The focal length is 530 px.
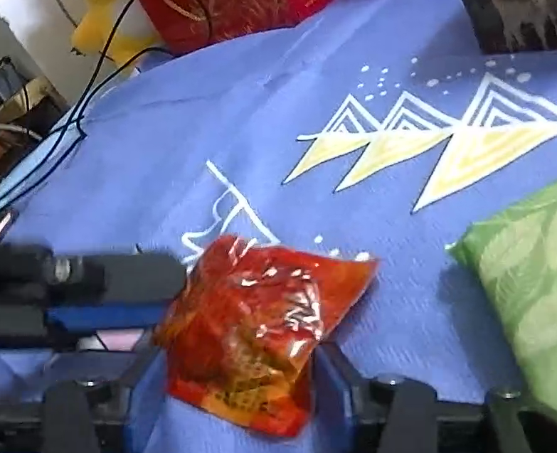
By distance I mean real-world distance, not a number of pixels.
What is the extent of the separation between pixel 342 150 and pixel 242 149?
2.57 inches

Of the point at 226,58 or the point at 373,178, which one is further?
the point at 226,58

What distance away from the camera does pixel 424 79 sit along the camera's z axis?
268 mm

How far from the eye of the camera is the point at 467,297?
15.6cm

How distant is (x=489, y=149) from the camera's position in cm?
20.1

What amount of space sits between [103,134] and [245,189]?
0.919ft

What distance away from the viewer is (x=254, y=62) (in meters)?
0.418

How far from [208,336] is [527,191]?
0.402 ft

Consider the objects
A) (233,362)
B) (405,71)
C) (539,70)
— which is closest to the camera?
(233,362)

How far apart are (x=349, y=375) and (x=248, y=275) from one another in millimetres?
78

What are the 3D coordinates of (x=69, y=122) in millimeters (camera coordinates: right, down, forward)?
(-258, -130, 607)

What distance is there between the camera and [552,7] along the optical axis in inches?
8.24

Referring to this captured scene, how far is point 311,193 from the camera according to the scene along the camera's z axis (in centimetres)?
24.2

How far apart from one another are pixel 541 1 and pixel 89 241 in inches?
11.60

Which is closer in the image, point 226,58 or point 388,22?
point 388,22

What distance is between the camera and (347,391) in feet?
0.326

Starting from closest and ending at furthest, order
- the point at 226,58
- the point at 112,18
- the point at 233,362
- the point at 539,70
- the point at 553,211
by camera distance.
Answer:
the point at 553,211 → the point at 233,362 → the point at 539,70 → the point at 226,58 → the point at 112,18

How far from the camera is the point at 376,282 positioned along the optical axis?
18.1 cm

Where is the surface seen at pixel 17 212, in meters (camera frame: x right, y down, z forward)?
(-0.245, -0.014, 0.453)

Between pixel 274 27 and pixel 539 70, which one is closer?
pixel 539 70

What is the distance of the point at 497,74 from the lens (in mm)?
235

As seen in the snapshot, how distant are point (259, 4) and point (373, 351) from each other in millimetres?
409

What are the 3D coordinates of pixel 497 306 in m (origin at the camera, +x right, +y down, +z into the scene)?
(0.058, 0.021, 0.130)
